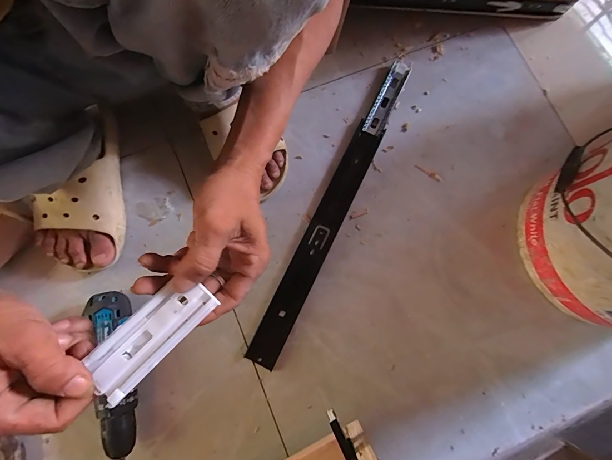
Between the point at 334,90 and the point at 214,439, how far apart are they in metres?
0.549

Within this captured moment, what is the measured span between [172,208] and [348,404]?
378 mm

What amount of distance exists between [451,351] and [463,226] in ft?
0.603

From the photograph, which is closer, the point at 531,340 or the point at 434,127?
the point at 531,340

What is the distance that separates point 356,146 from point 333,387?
0.361m

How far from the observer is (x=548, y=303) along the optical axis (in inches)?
17.71

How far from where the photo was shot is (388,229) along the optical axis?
1.566 ft

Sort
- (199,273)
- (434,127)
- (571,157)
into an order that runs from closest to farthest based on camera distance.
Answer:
(199,273) < (571,157) < (434,127)

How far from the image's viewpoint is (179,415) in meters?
0.421

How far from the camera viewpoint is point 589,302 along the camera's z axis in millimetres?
387

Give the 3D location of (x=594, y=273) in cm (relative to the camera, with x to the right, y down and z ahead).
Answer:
(31.9, 4.8, 34.8)

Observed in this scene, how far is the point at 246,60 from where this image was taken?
0.166 metres

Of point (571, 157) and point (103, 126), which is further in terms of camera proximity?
point (103, 126)

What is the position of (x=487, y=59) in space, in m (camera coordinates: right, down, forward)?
(0.324, -0.303, 0.563)

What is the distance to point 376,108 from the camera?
51.2 cm

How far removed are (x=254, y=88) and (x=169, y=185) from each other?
0.264 m

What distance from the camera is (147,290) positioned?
0.247 metres

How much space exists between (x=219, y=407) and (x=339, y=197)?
0.341m

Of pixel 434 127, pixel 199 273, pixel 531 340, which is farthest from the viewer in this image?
pixel 434 127

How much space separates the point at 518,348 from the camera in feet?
1.444

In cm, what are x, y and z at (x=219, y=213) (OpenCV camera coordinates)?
(-6.5, -1.3, 24.0)

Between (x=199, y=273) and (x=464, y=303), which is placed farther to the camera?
(x=464, y=303)

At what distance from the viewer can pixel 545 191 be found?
433mm
